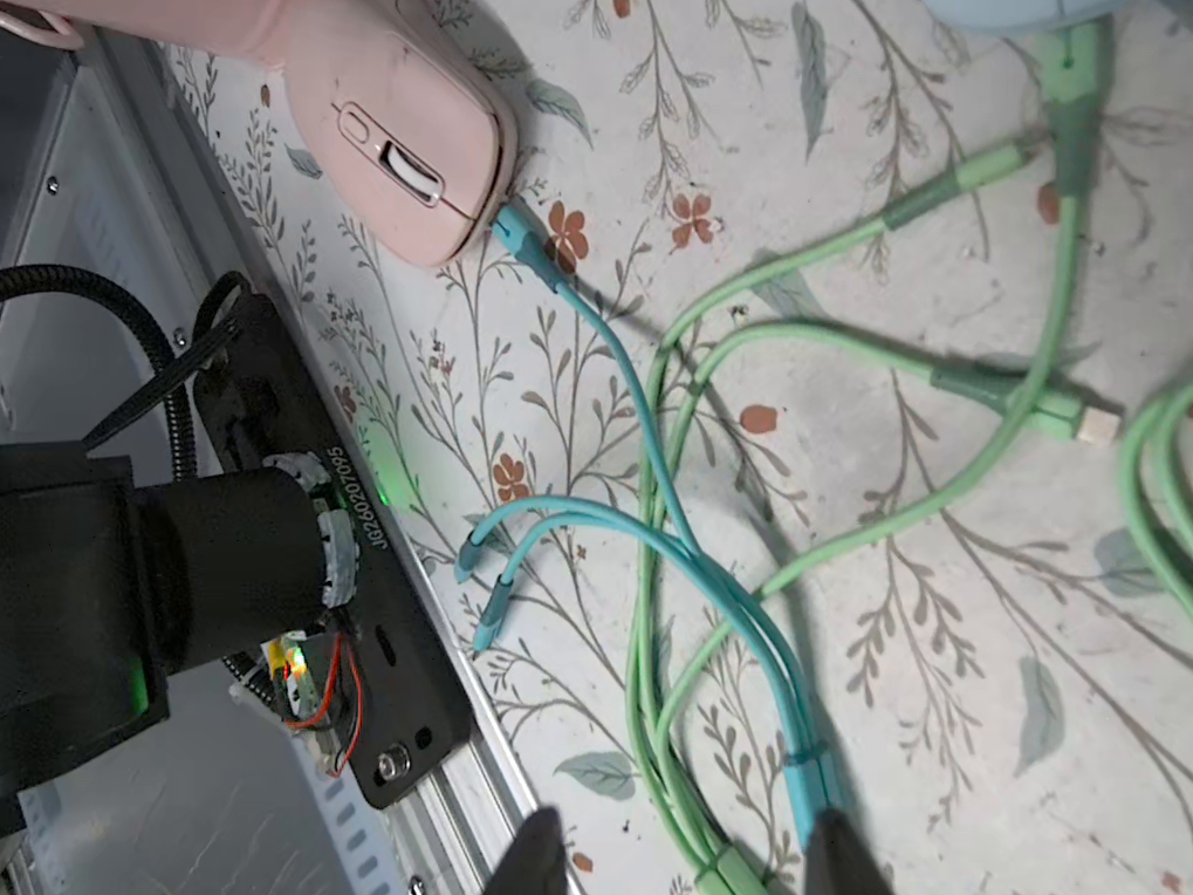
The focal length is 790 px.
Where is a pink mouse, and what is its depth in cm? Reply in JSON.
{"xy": [404, 121], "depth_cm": 23.4}
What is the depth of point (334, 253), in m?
0.310
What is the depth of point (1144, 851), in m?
0.168
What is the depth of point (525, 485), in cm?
26.2
